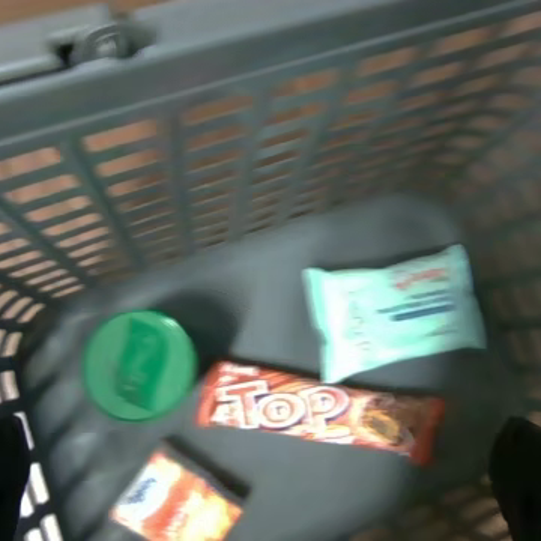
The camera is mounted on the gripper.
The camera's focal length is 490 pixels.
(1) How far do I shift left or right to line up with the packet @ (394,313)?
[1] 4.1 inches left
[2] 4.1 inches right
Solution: [2]
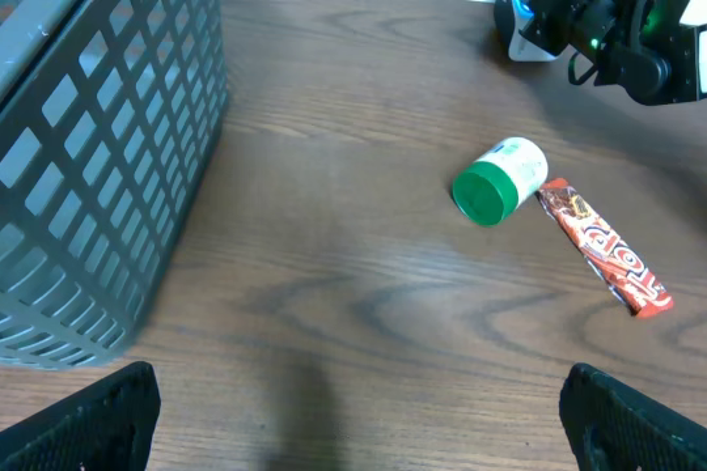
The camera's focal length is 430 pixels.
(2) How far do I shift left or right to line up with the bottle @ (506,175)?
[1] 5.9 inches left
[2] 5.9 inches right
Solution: [2]
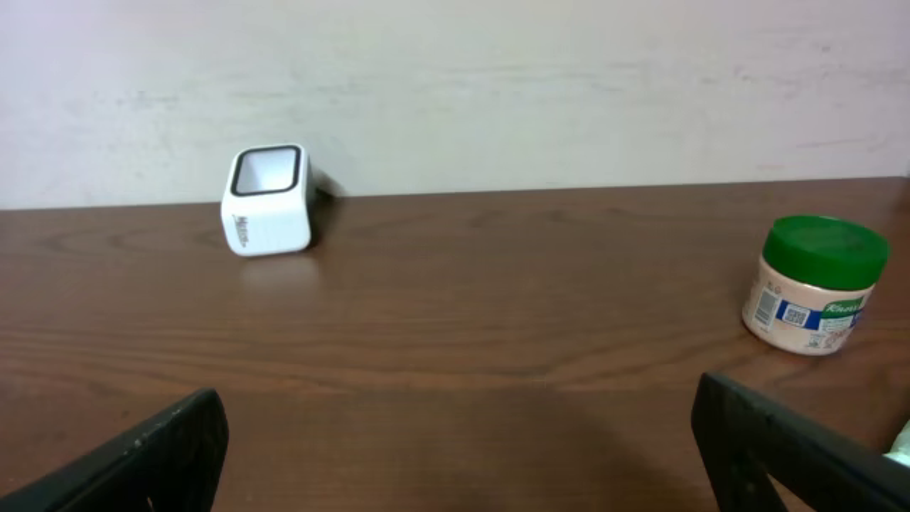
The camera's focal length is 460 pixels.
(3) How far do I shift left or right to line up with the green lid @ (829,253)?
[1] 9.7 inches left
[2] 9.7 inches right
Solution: [2]
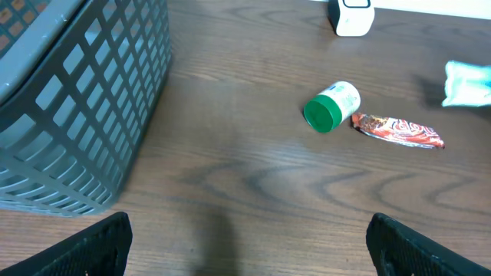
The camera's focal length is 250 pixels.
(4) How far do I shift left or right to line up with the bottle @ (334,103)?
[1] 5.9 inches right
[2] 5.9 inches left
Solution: [1]
